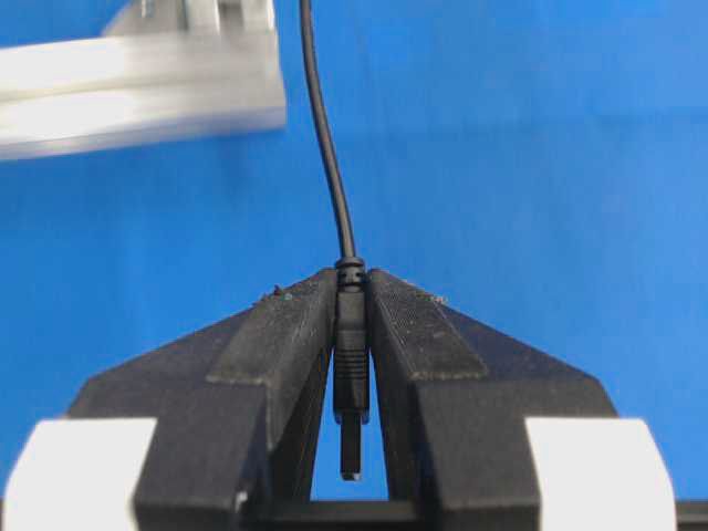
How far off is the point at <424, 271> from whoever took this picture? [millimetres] 280 mm
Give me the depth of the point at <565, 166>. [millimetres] 291 mm
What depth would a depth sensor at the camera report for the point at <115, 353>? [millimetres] 264 mm
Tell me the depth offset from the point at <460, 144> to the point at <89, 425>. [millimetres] -219 mm
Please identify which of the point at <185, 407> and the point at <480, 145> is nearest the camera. The point at <185, 407>
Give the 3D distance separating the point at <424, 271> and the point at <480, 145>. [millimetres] 57 mm
